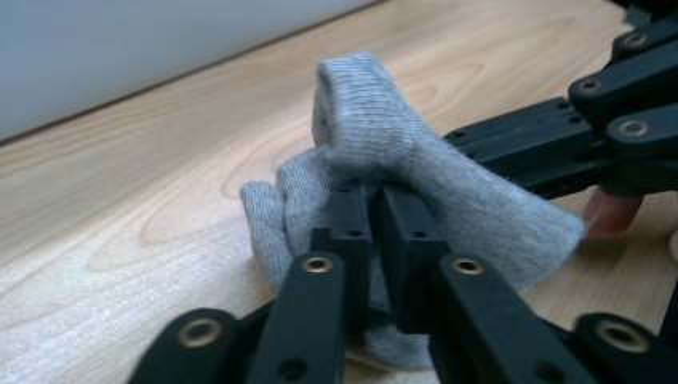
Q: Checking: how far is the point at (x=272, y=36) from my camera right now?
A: 17.3 cm.
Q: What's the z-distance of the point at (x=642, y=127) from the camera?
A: 7.6 cm.
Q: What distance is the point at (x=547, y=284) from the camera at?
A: 12.8 cm.
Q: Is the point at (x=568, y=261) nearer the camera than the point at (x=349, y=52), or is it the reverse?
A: The point at (x=568, y=261).
